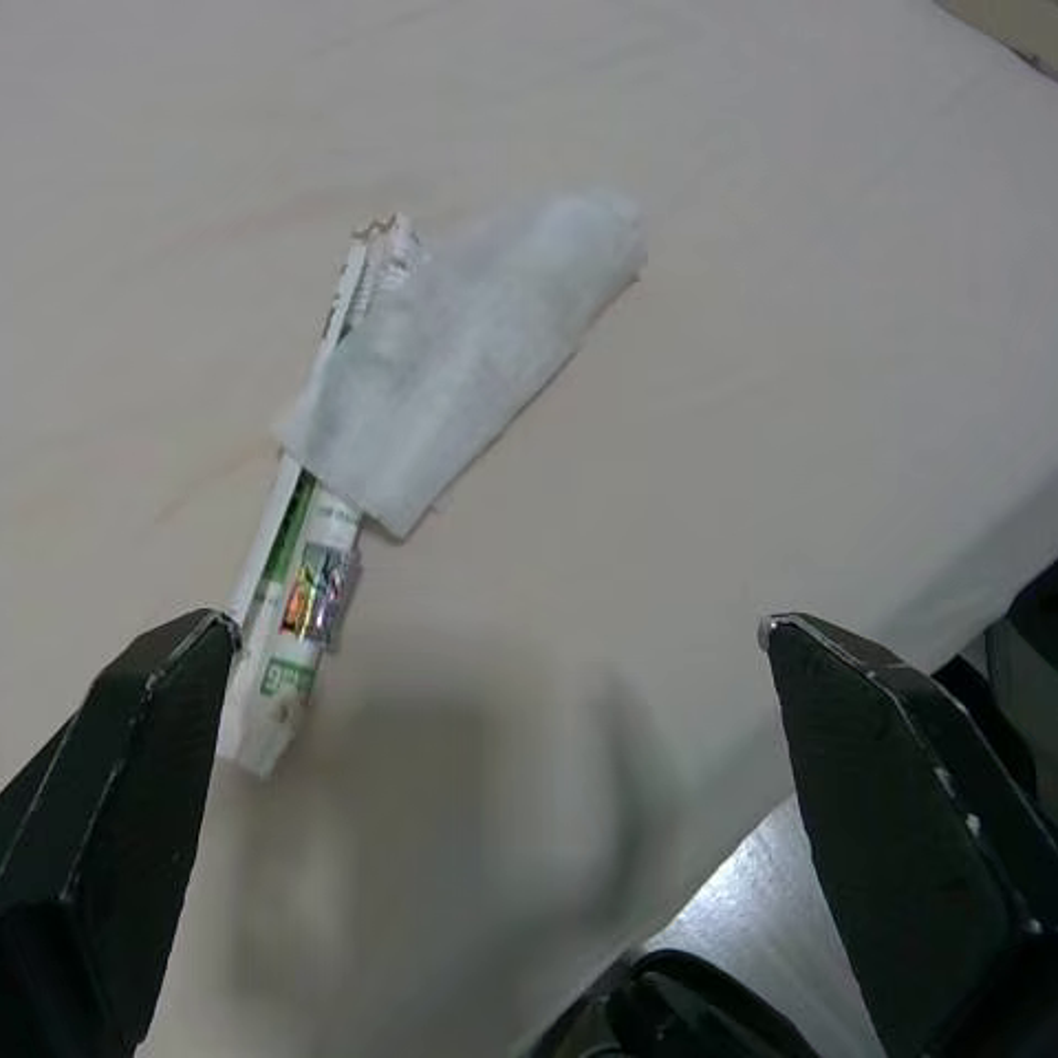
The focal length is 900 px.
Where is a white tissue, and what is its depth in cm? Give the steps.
Location: (452, 351)
Edge pixels: (329, 486), (602, 193)
Size in pixels = √((602 - 329)² + (486 - 193)²) = 400 px
Actual size ≈ 11.7 cm
Depth = focal length × actual size / size in pixels = 900 × 11.7 / 400 = 26.3 cm
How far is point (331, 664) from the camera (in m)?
0.224
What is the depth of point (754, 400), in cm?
23.1
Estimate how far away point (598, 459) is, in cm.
23.1
